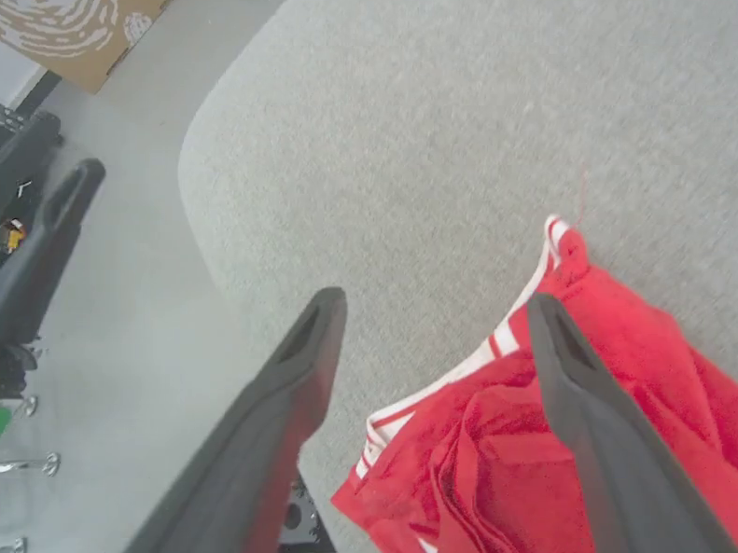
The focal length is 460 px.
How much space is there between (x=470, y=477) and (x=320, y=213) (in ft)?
0.639

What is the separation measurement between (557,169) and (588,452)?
0.175 metres

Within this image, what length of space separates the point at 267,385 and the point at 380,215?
0.204m

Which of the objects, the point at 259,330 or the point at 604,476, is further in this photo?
the point at 259,330

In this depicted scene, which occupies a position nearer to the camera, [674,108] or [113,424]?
[674,108]

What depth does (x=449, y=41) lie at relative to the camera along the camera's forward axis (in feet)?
0.913

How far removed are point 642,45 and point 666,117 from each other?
0.147 feet

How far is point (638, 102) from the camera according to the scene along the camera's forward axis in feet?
0.664

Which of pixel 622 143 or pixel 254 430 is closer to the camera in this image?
pixel 254 430

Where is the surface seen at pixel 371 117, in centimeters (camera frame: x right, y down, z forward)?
(0.2, -10.4, 29.9)

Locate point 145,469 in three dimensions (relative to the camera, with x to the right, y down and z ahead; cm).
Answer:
(-57.8, 50.2, 126.8)

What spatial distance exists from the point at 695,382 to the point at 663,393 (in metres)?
0.010

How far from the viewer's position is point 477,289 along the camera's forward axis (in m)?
0.225

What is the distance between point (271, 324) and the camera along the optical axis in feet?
1.011

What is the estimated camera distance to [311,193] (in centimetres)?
31.5

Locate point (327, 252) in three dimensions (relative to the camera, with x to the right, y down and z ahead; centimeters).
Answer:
(-2.5, -1.5, 29.5)

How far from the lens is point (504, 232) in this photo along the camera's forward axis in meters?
0.223

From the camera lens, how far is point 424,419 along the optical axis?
0.606 feet

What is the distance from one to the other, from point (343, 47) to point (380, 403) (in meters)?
0.255

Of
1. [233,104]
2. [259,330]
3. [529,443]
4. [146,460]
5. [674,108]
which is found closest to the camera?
[529,443]

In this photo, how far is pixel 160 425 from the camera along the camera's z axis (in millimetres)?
1225

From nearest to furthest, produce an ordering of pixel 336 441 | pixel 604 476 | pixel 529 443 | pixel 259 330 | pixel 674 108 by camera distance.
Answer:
1. pixel 604 476
2. pixel 529 443
3. pixel 674 108
4. pixel 336 441
5. pixel 259 330

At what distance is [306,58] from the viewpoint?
0.360 metres
